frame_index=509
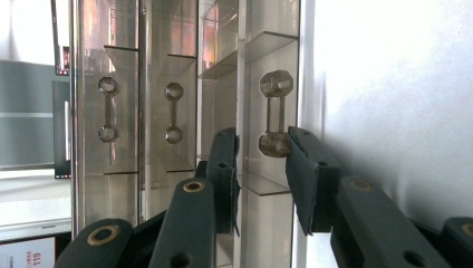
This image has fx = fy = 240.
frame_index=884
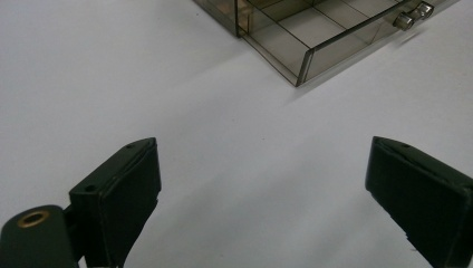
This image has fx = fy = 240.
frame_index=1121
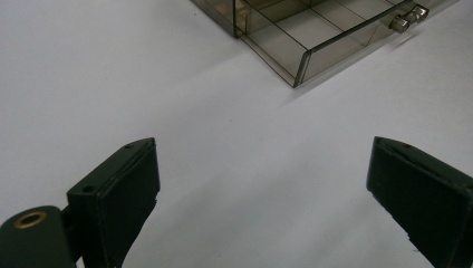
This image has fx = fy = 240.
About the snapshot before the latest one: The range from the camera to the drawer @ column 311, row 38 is 20 centimeters.
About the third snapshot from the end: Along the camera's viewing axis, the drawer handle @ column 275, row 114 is 9 centimeters out.
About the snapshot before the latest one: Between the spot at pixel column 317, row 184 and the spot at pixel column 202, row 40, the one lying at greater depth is the spot at pixel column 202, row 40.
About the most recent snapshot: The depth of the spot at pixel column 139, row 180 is 7 centimeters.
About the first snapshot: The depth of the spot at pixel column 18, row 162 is 144 centimeters.
